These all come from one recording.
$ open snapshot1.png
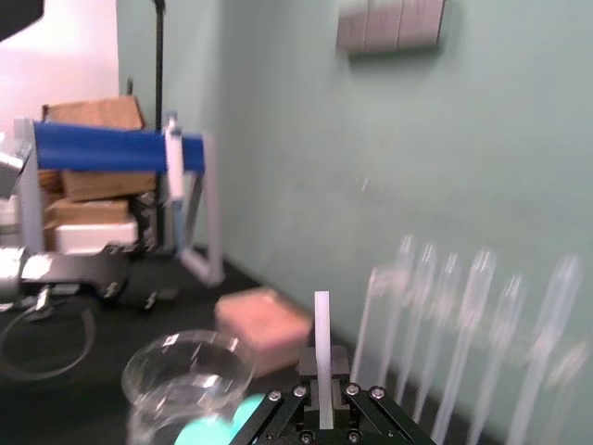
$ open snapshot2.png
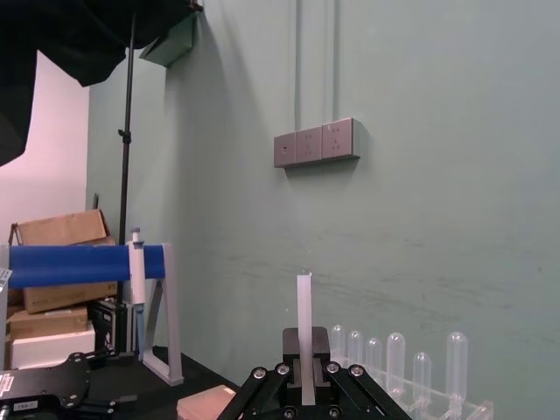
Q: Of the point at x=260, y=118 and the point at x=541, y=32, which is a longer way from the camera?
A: The point at x=260, y=118.
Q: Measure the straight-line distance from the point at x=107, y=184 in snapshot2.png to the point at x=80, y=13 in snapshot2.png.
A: Around 1.22 metres.
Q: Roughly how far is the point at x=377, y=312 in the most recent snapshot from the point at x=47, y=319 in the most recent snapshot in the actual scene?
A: Around 1.57 metres.
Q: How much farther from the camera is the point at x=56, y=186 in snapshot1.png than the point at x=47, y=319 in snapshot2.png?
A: 0.32 metres.
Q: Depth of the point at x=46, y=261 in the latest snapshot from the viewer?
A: Around 0.57 metres.
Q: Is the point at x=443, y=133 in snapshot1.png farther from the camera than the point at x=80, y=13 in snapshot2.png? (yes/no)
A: No.
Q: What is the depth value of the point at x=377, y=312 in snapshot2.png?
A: Around 0.77 metres.
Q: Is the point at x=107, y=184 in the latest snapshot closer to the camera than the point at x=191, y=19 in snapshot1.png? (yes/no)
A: No.
